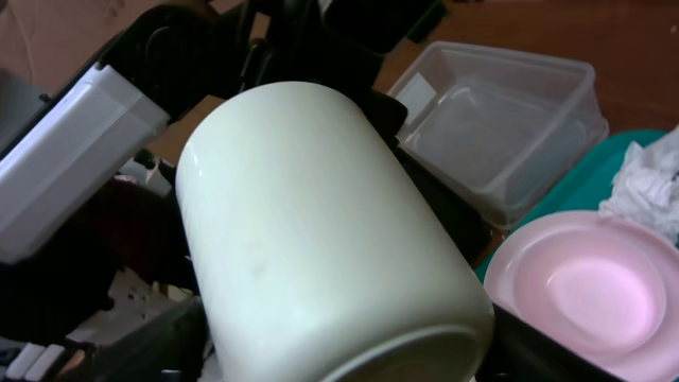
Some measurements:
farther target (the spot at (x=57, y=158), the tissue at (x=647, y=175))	the tissue at (x=647, y=175)
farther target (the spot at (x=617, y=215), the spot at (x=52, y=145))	the spot at (x=617, y=215)
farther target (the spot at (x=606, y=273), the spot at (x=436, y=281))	the spot at (x=606, y=273)
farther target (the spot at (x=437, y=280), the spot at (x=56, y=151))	the spot at (x=56, y=151)
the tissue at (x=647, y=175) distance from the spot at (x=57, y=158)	51.2 cm
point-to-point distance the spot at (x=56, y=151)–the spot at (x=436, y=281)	25.3 cm
